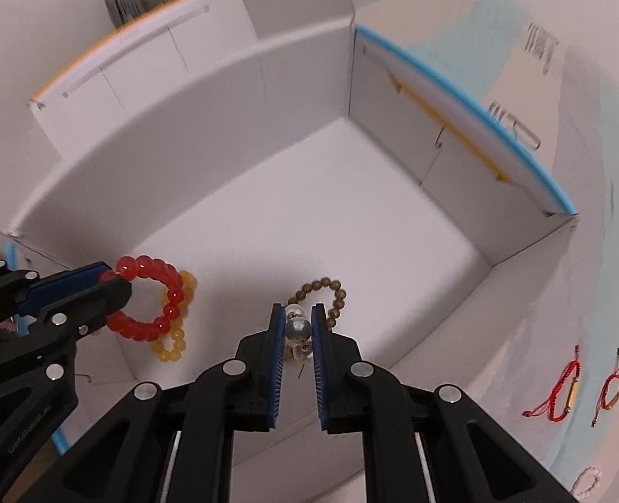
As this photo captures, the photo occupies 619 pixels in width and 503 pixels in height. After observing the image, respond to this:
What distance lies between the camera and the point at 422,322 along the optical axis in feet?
0.718

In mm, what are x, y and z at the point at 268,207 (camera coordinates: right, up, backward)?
(-37, 40, -256)

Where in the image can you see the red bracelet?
[145,303]

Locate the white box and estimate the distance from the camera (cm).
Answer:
(247, 183), 26.5 cm

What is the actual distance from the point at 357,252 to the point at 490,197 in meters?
0.120

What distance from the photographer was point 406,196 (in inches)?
10.09

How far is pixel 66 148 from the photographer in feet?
0.890

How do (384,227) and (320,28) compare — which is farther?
(384,227)

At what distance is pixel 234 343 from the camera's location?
0.712ft

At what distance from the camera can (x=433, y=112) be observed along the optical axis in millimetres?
185

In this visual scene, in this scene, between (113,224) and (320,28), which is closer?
(320,28)

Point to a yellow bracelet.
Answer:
(175, 340)

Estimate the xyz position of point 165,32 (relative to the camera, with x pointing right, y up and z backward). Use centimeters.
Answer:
(-19.3, 29.7, -26.6)

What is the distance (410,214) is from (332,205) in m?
0.072

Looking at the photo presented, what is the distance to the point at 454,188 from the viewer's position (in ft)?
0.717

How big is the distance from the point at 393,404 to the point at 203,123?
214 millimetres

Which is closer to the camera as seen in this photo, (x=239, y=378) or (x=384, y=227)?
(x=239, y=378)

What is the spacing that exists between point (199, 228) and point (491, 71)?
1.795ft

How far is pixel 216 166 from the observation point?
23.8cm

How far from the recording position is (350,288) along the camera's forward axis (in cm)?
23.0
